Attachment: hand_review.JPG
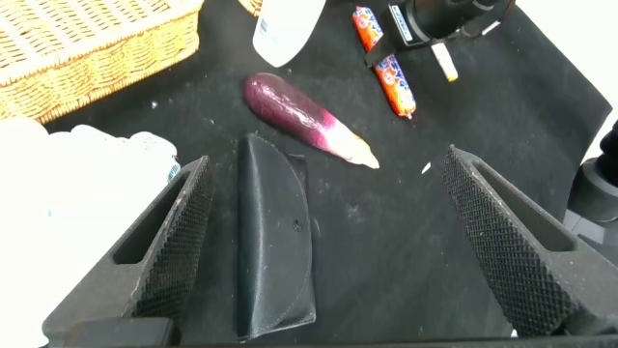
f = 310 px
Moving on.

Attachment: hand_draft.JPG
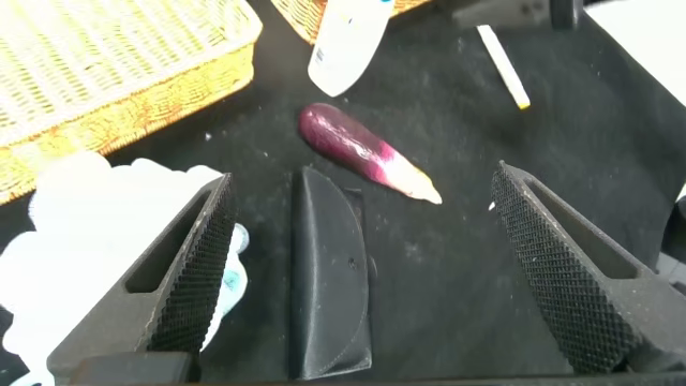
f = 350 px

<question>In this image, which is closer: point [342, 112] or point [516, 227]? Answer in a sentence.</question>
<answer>Of point [342, 112] and point [516, 227], the one in front from the camera's view is point [516, 227].</answer>
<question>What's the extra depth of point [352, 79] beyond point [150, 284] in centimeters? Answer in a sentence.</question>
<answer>Along the depth axis, point [352, 79] lies beyond point [150, 284] by 30 cm.</answer>
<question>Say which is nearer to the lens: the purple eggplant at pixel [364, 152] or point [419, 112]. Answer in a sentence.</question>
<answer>Checking the purple eggplant at pixel [364, 152] against point [419, 112], the one with less depth is the purple eggplant at pixel [364, 152].</answer>
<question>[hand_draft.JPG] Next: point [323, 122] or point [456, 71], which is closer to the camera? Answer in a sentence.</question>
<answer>Of point [323, 122] and point [456, 71], the one in front from the camera's view is point [323, 122].</answer>
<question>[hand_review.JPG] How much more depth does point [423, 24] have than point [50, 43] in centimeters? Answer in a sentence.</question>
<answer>Compared with point [50, 43], point [423, 24] is farther from the lens by 5 cm.</answer>
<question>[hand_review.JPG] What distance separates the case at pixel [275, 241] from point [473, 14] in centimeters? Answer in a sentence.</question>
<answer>The segment joining the case at pixel [275, 241] and point [473, 14] has a length of 29 cm.</answer>
